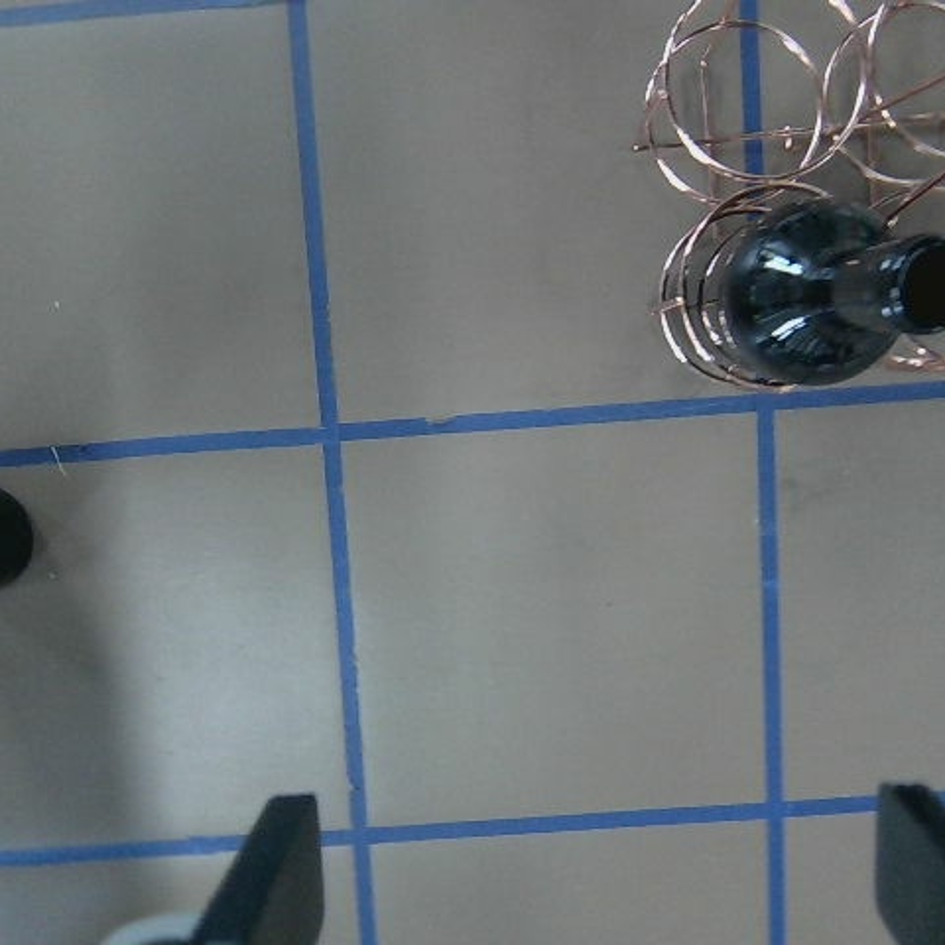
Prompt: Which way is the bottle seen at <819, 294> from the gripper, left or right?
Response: right

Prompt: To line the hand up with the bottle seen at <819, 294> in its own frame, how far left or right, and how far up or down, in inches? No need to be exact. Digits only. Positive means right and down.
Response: 4, -4

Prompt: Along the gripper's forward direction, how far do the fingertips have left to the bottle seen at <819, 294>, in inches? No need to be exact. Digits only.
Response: 6

